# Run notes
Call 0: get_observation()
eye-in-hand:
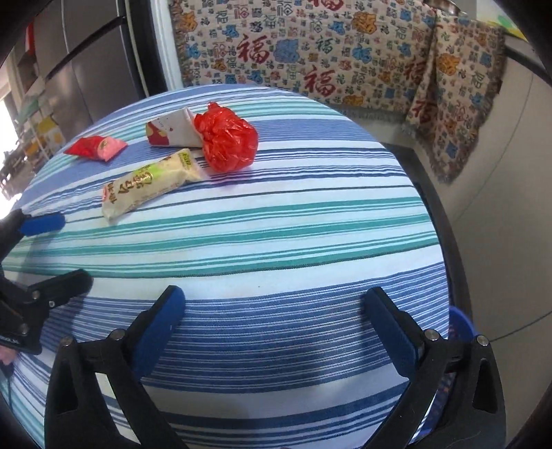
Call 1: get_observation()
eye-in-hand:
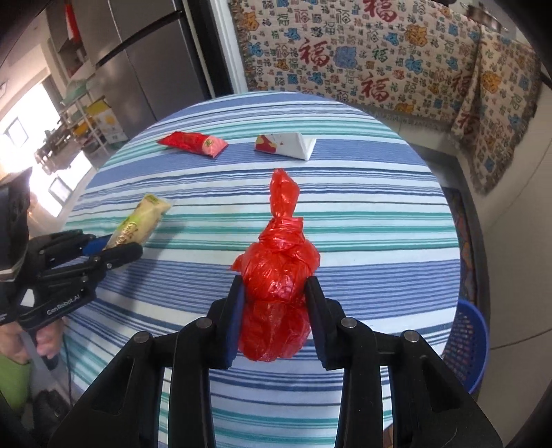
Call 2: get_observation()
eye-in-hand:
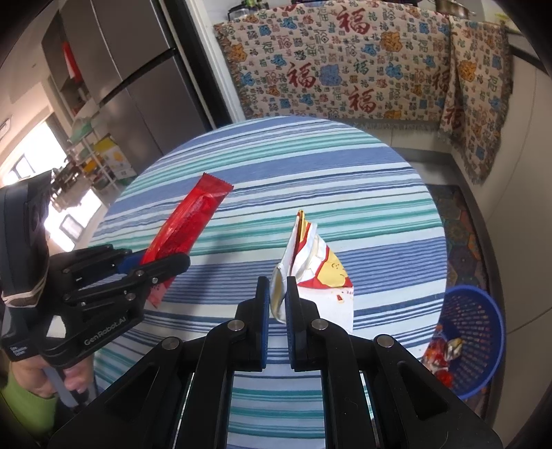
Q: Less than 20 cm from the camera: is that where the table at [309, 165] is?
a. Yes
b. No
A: b.
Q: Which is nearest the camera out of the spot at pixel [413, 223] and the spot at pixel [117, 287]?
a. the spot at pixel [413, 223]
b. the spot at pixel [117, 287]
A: b.
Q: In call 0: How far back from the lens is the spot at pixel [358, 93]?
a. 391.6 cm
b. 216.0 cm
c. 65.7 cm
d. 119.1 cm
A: c.
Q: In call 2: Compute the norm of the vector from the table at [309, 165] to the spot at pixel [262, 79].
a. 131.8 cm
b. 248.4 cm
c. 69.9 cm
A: c.
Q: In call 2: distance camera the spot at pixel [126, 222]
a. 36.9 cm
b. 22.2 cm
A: a.
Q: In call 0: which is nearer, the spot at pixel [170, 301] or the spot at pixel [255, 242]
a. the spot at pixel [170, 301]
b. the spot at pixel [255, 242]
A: a.
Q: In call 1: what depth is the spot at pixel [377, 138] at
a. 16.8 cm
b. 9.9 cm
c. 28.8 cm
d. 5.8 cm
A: c.
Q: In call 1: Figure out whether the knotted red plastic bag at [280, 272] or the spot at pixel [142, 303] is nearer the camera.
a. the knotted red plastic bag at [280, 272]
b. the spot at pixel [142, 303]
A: a.
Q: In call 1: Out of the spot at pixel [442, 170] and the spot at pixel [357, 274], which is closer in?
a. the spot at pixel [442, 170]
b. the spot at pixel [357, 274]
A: b.
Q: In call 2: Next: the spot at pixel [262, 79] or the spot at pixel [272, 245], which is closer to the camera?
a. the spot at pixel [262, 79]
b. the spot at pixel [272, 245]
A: b.
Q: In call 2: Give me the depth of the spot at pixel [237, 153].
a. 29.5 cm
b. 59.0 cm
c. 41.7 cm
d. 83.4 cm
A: c.
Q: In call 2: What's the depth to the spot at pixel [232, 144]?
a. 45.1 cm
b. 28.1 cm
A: a.
